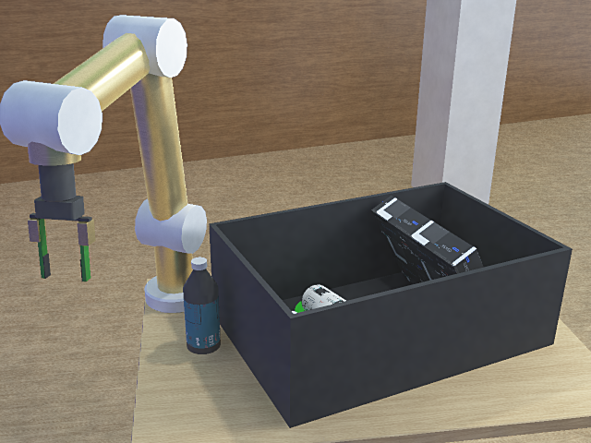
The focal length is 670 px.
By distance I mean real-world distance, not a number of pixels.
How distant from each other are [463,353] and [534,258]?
0.727 ft

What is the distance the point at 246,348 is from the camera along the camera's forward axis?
1.30m

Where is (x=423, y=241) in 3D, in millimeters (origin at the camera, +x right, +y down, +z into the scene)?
(259, 40, 1363)

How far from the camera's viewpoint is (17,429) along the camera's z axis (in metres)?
2.36

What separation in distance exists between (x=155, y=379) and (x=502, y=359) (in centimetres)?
67.8

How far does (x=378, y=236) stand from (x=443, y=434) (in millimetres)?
547

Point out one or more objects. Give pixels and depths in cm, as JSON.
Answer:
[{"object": "bottle", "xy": [201, 309], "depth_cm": 130.1}]

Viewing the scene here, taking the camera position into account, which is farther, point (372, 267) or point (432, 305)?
point (372, 267)

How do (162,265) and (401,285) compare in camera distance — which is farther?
(401,285)

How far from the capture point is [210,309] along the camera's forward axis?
1.31 metres

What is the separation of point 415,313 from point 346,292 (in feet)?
1.32

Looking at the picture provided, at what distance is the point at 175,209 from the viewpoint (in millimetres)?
1410

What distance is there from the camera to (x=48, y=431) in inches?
92.47

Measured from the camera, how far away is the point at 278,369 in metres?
1.15

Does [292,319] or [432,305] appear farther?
[432,305]

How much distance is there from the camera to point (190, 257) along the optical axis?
149.0cm

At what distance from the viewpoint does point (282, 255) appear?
1486 millimetres

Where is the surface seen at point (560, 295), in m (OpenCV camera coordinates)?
(0.525, 0.148, 1.335)
